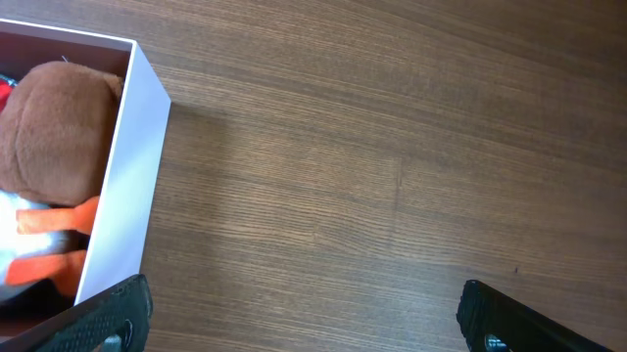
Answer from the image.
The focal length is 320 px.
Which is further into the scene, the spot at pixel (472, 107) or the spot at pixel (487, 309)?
It would be the spot at pixel (472, 107).

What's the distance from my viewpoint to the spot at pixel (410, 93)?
About 34.8cm.

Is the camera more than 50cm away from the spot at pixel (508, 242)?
no

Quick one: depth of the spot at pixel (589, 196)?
35.5cm.

